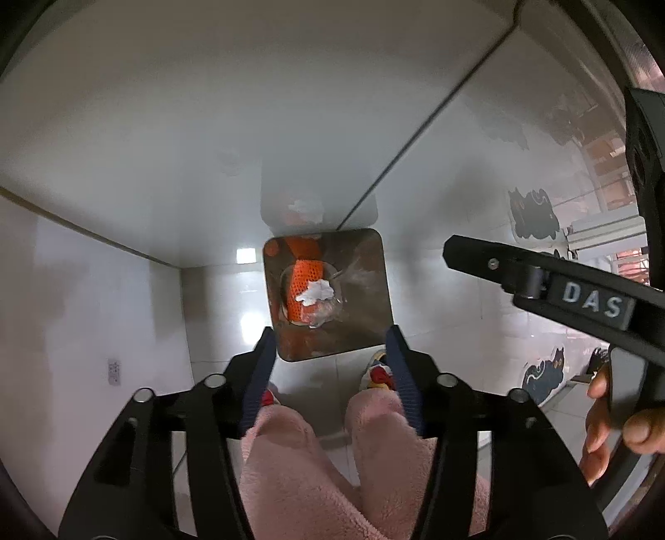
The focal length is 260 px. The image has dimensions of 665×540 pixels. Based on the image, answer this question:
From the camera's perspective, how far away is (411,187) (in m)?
0.264

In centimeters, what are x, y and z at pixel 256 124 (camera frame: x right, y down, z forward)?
(-4.7, -8.8, 13.5)

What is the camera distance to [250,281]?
0.685 metres

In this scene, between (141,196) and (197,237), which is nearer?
(141,196)

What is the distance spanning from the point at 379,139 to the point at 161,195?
20.1cm

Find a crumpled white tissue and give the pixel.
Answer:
[316,293]

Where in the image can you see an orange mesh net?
(306, 274)

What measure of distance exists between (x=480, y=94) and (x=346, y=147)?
0.343 ft

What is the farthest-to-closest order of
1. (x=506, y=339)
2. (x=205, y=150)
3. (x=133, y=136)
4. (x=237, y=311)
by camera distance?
(x=506, y=339) > (x=237, y=311) > (x=205, y=150) > (x=133, y=136)

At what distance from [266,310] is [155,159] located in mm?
585

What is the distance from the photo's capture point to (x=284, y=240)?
39.8 cm

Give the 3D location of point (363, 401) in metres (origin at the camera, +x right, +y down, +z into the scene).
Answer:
(0.076, 0.333, 0.574)

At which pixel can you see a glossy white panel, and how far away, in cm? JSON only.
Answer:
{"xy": [208, 125], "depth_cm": 12.4}

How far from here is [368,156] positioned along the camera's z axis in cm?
19.3

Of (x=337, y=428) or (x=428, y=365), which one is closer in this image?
(x=428, y=365)

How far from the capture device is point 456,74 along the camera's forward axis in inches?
3.78

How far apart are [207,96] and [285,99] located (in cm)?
4.3

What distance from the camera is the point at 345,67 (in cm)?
9.6

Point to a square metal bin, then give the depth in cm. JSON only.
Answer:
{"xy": [374, 258], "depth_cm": 42.5}

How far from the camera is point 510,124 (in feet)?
0.439

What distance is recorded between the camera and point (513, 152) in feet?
0.570
